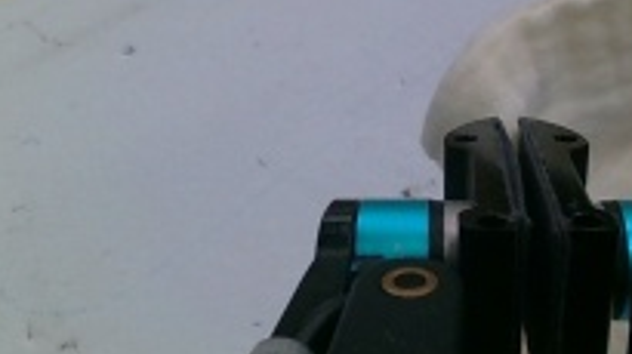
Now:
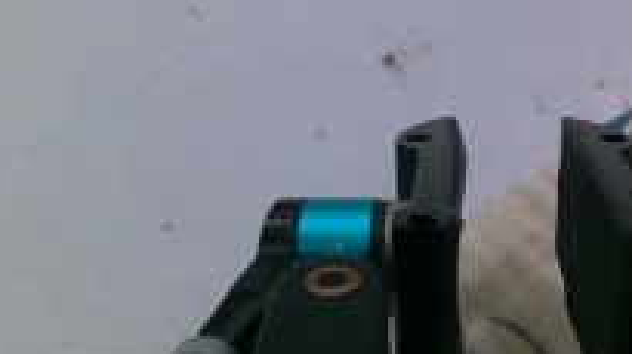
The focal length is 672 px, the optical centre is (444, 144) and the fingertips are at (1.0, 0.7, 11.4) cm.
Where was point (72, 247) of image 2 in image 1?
[192, 342]
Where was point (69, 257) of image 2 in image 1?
[191, 349]
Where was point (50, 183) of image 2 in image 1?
[171, 296]
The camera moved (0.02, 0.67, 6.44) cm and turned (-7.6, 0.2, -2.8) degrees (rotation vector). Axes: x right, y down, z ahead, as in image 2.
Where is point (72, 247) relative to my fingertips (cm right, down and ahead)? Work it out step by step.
Match in image 1: (192, 342)
Lens distortion: small
Without the rotation = (192, 342) rotated by (7.6, -0.2, 2.8) degrees = (189, 236)
Parallax in x = 189 − 72 = 117 px
Pixels from centre = 189 − 444 = -255 px
Depth = (focal length × move right − pixels from centre × move ahead) ÷ parallax = (672 × 0.02 − (-255) × 6.44) ÷ 117 = (13.44 − (-1642.2)) ÷ 117 = 1655.64 ÷ 117 = 14.2 cm
Right of the camera = (x − centre x) × depth ÷ focal length = (72 − 444) × 14.2 ÷ 672 = -7.9 cm
Down from the camera = (y − centre y) × depth ÷ focal length = (247 − 144) × 14.2 ÷ 672 = 2.2 cm
From the fingertips = (right, down, depth) − fingertips = (-7.9, 2.2, 14.2) − (1.0, 0.7, 11.4) = (-8.9, 1.5, 2.8) cm
Between the fingers? no
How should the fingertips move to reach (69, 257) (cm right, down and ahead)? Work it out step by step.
Match in image 1: (191, 349)
Lens distortion: small
Without the rotation = (191, 349) rotated by (7.6, -0.2, 2.8) degrees = (189, 243)
Parallax in x = 189 − 69 = 120 px
Pixels from centre = 189 − 444 = -255 px
Depth = (focal length × move right − pixels from centre × move ahead) ÷ parallax = (672 × 0.02 − (-255) × 6.44) ÷ 120 = (13.44 − (-1642.2)) ÷ 120 = 1655.64 ÷ 120 = 13.8 cm
Right of the camera = (x − centre x) × depth ÷ focal length = (69 − 444) × 13.8 ÷ 672 = -7.7 cm
Down from the camera = (y − centre y) × depth ÷ focal length = (257 − 144) × 13.8 ÷ 672 = 2.3 cm
From the fingertips = (right, down, depth) − fingertips = (-7.7, 2.3, 13.8) − (1.0, 0.7, 11.4) = (-8.7, 1.6, 2.4) cm
Between the fingers? no
